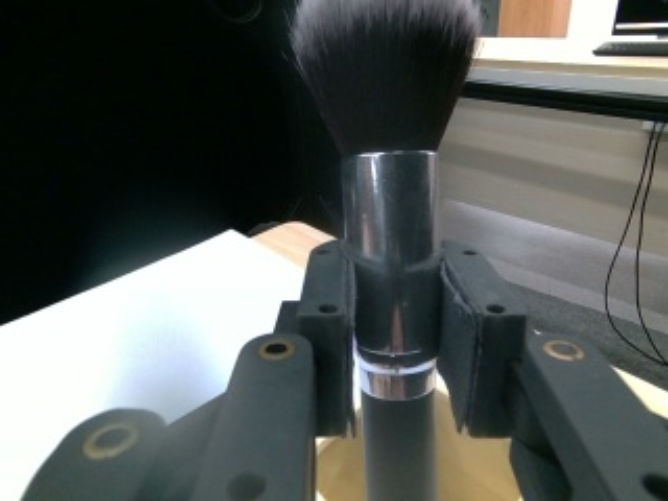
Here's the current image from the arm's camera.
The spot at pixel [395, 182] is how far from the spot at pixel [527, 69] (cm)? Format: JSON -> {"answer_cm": 135.8}
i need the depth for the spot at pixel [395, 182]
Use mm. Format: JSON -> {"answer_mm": 83}
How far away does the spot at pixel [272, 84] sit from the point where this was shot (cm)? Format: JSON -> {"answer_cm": 121.4}
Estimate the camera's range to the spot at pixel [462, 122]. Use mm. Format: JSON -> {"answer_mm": 1484}
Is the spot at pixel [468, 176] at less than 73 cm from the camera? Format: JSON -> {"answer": false}
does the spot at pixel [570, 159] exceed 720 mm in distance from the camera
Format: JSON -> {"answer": true}
